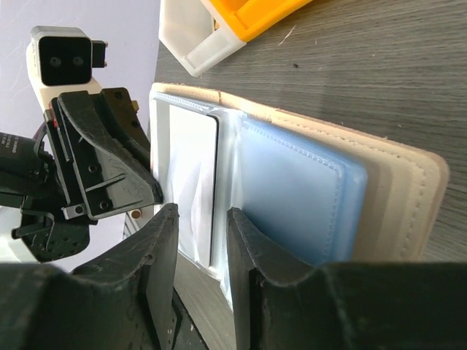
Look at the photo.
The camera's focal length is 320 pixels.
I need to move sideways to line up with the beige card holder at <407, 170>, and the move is 5.7 cm right.
